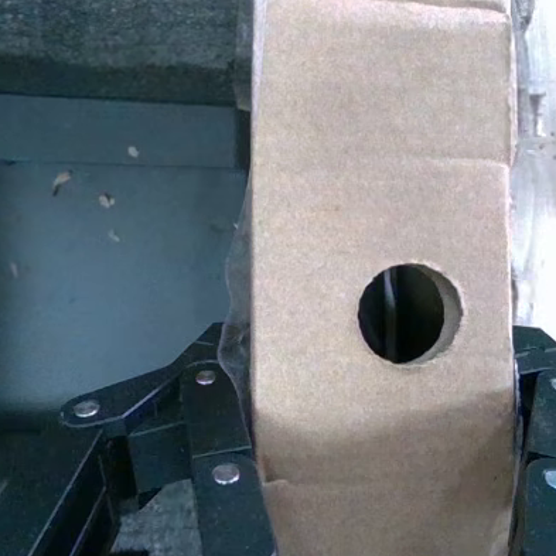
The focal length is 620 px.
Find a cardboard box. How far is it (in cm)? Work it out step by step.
Position in the image: (382, 103)
Edges: (252, 258), (508, 259)
Size in the image = sqrt((508 - 252)^2 + (259 - 258)^2) = 256 px
Actual size ≈ 4.8 cm
Depth = focal length * actual size / size in the image = 620 * 4.8 / 256 = 11.6 cm
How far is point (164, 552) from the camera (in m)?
0.31
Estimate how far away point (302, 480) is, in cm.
11.4
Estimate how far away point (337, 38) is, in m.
0.11
